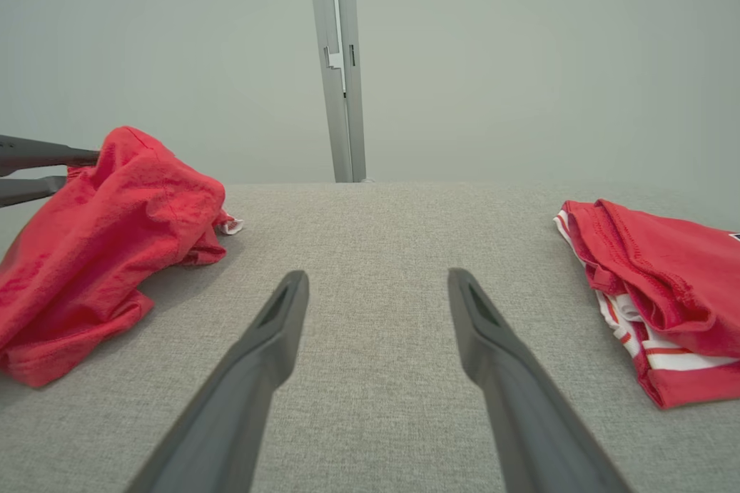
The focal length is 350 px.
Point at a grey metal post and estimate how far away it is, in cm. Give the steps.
Location: (340, 90)
Opposite edges: (324, 90), (360, 87)
Span in pixels = sqrt((360 - 324)^2 + (90 - 87)^2) = 36 px
Real span: about 7.1 cm
Depth = focal length * real span / span in pixels = 350 * 7.1 / 36 = 69.0 cm
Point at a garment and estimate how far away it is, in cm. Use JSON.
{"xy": [88, 247], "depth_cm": 21.8}
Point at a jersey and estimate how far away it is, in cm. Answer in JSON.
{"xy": [693, 296], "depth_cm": 18.9}
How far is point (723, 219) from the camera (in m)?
0.360
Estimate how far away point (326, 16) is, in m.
0.623
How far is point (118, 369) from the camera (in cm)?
22.3
